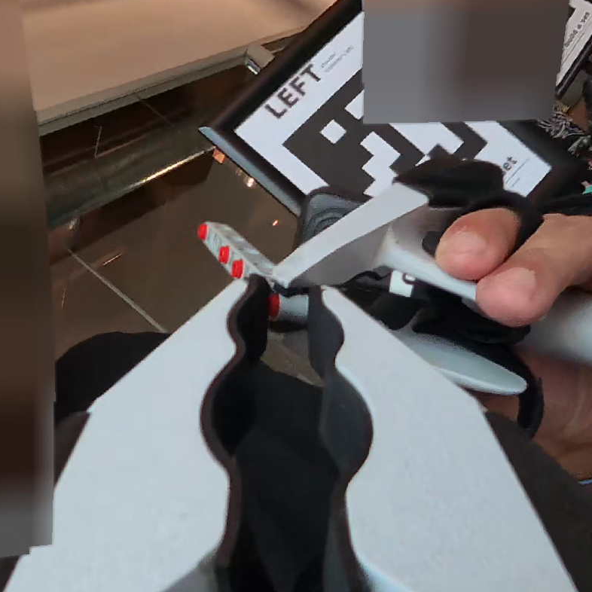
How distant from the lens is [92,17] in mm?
3106

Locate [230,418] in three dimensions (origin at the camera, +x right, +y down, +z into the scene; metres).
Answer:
(-0.011, 0.022, 0.100)

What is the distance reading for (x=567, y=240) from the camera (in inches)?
7.06

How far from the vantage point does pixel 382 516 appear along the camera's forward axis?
75mm

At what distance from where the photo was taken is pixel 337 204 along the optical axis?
11.49 inches

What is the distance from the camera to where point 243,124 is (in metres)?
0.635

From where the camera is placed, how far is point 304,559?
378 mm

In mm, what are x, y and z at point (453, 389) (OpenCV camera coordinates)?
(26, 16, 99)

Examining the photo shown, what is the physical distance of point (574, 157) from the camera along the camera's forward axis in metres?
0.638

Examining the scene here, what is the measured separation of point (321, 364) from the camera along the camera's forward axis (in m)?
0.128

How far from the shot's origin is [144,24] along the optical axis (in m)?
3.272
